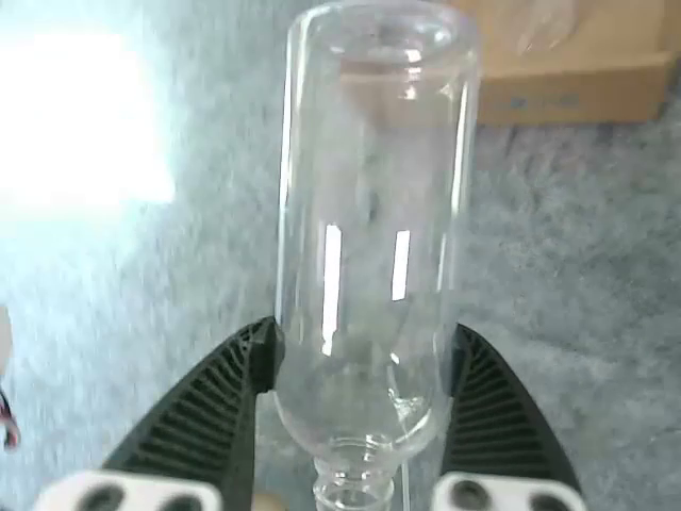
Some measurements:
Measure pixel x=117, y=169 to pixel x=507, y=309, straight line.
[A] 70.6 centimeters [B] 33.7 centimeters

[B] 33.7 centimeters

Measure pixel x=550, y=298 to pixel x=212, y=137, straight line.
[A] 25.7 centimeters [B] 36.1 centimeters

[A] 25.7 centimeters

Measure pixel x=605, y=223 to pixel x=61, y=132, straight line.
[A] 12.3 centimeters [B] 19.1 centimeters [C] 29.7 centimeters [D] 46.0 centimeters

[D] 46.0 centimeters

